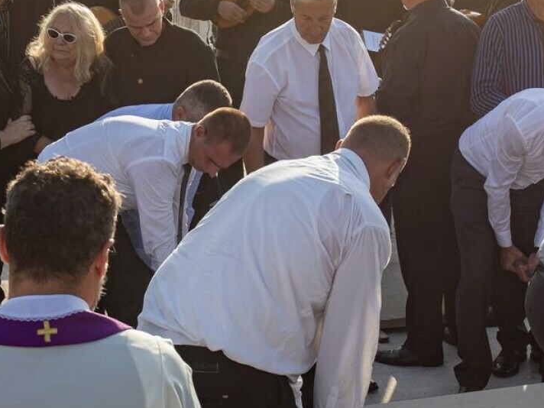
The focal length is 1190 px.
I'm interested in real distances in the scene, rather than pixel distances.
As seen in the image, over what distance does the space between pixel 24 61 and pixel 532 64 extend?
8.40ft

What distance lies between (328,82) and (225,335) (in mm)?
2990

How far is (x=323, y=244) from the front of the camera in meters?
3.49

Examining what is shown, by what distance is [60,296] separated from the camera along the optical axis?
2.27 meters

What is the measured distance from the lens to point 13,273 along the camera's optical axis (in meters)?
2.32

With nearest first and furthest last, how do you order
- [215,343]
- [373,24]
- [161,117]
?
1. [215,343]
2. [161,117]
3. [373,24]

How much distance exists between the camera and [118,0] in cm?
767

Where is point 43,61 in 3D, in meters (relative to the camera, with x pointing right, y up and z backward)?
(-1.13, 0.71, -5.83)

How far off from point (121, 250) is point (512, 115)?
1.87 m

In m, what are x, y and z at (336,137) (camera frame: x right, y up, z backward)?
(0.34, 0.35, -6.26)

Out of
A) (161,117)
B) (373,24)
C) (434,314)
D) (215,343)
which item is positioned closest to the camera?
(215,343)

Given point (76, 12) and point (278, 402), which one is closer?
point (278, 402)

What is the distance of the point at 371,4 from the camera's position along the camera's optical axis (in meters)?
8.20

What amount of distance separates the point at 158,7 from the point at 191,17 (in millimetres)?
1610

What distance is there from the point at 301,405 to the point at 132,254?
1.12 m

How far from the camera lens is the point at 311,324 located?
360cm

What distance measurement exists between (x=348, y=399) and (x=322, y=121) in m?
2.87

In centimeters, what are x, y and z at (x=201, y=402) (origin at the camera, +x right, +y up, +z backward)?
(-21, -58, -352)

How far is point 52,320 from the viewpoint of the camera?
7.23 ft

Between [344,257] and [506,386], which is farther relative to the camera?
[506,386]

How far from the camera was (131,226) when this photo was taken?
4956 mm

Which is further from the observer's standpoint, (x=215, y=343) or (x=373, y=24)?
(x=373, y=24)

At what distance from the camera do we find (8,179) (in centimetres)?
579
